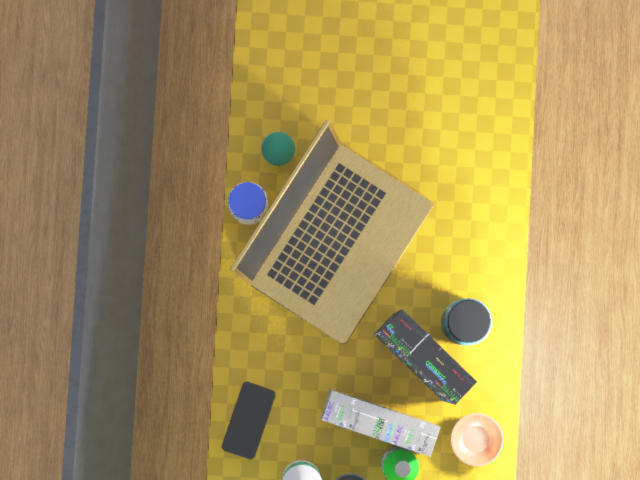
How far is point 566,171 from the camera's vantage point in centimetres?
435.0

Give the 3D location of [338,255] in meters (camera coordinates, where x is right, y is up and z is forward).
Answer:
(0.036, -0.030, 3.384)

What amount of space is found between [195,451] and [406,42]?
4.420ft

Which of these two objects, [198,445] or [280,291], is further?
[198,445]

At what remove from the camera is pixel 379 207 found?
339.3cm

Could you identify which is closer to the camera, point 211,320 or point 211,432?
point 211,432

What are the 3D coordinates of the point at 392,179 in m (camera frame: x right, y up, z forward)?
(0.143, 0.119, 3.397)

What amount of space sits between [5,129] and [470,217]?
1450 millimetres

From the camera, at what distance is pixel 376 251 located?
133.34 inches

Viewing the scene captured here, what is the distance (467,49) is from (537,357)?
1142 millimetres

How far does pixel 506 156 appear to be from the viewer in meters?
3.42

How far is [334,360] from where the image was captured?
11.099ft

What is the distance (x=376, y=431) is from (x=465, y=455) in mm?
239

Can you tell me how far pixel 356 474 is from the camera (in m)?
3.29

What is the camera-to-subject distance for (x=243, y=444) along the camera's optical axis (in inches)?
132.31

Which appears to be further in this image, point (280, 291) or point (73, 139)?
point (73, 139)

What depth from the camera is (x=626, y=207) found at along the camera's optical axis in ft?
14.26
